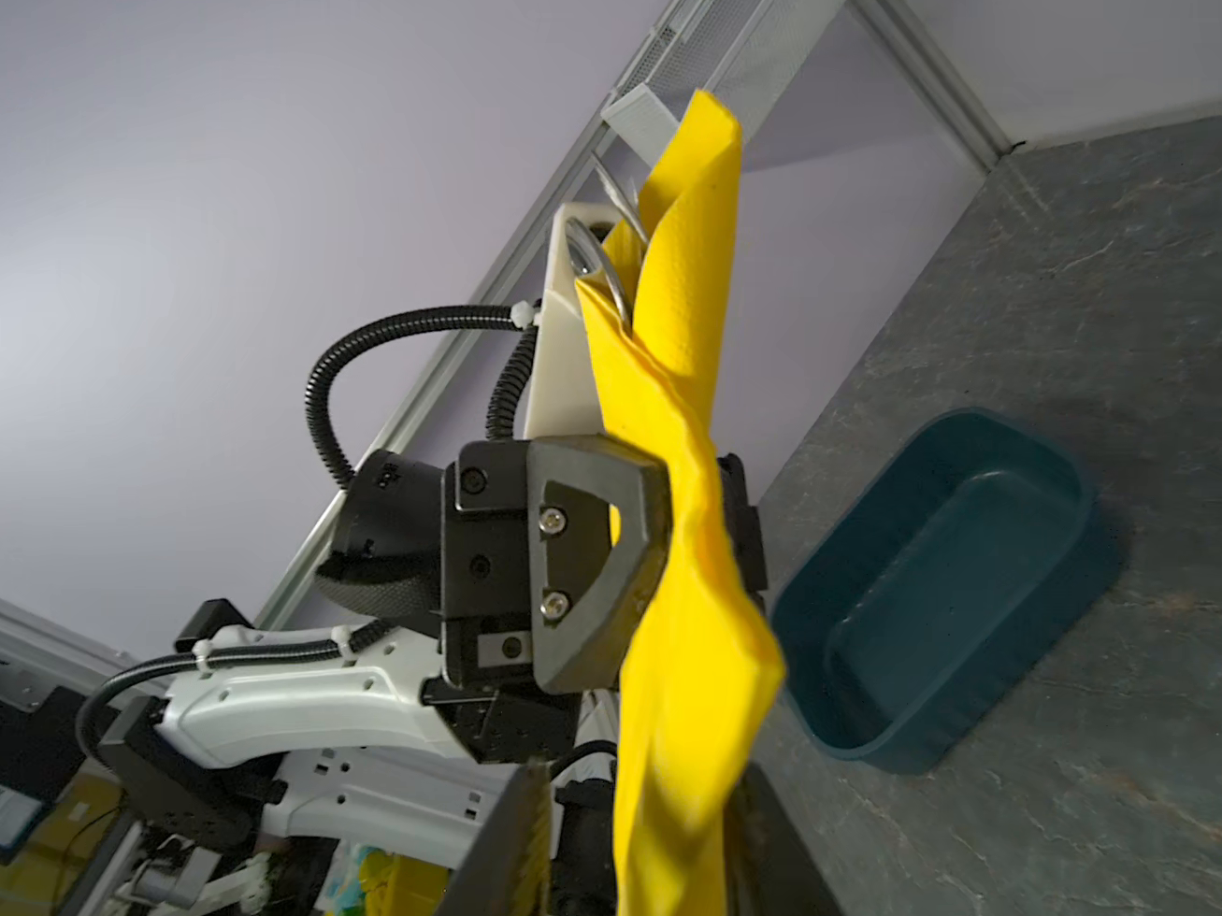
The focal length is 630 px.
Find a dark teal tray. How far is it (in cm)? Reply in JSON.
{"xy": [964, 562], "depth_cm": 48.4}
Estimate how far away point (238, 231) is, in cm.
60.4
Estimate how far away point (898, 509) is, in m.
0.520
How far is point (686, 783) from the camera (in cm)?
8.1
